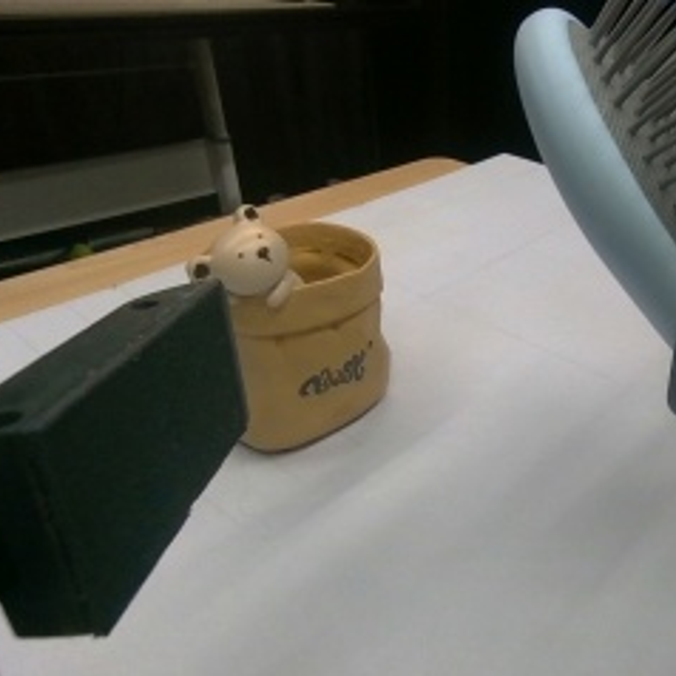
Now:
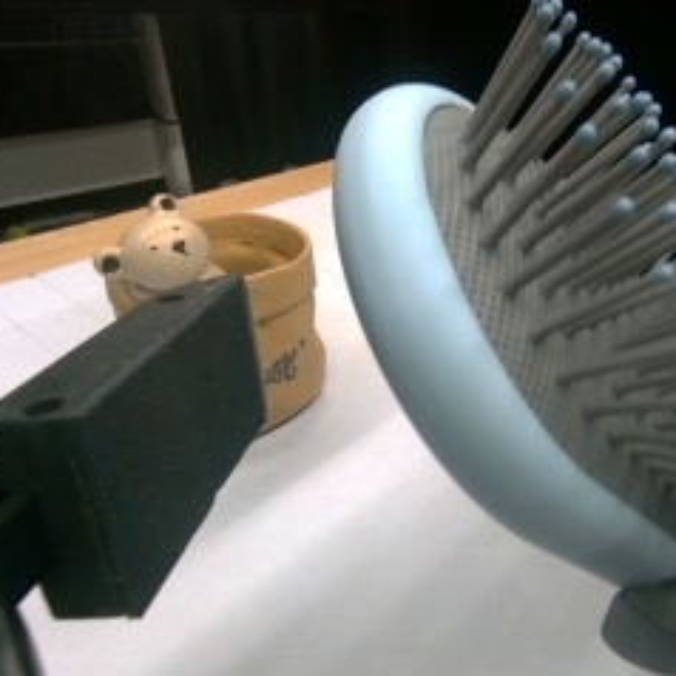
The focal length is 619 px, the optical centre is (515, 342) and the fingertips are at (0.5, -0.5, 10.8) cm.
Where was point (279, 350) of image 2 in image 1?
[349, 351]
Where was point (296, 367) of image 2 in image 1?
[364, 368]
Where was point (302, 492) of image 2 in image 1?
[371, 487]
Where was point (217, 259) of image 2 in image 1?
[293, 266]
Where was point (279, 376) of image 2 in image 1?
[349, 376]
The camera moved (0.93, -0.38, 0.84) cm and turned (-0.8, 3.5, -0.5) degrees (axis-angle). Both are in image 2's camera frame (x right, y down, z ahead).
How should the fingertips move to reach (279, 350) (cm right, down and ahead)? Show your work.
Same point in image 1: (349, 351)
Lens distortion: small
With the camera's turn undone = (349, 351) rotated by (0.8, -3.5, 0.5) degrees = (308, 341)
Shift in x = 308 - 279 = 29 px
Pixels from centre = 308 - 515 = -207 px
Depth = (focal length × move right - pixels from centre × move ahead) / shift = (619 × 0.93 - (-207) × 0.84) / 29 = (575.67 - (-173.88)) / 29 = 749.55 / 29 = 25.8 cm
Right of the camera = (x - centre x) × depth / focal length = (279 - 515) × 25.8 / 619 = -9.8 cm
Down from the camera = (y - centre y) × depth / focal length = (350 - 342) × 25.8 / 619 = 0.3 cm
Offset = (right, down, depth) - fingertips = (-9.8, 0.3, 25.8) - (0.5, -0.5, 10.8) = (-10.3, 0.8, 15.0) cm
Is that point where the fingertips would close? no
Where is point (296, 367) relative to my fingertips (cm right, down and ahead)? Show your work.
Same point in image 1: (364, 368)
Lens distortion: small
With the camera's turn undone = (364, 368) rotated by (0.8, -3.5, 0.5) degrees = (323, 358)
Shift in x = 323 - 296 = 27 px
Pixels from centre = 323 - 515 = -192 px
Depth = (focal length × move right - pixels from centre × move ahead) / shift = (619 × 0.93 - (-192) × 0.84) / 27 = (575.67 - (-161.28)) / 27 = 736.95 / 27 = 27.3 cm
Right of the camera = (x - centre x) × depth / focal length = (296 - 515) × 27.3 / 619 = -9.7 cm
Down from the camera = (y - centre y) × depth / focal length = (367 - 342) × 27.3 / 619 = 1.1 cm
Offset = (right, down, depth) - fingertips = (-9.7, 1.1, 27.3) - (0.5, -0.5, 10.8) = (-10.2, 1.6, 16.5) cm
Is that point where the fingertips would close? no
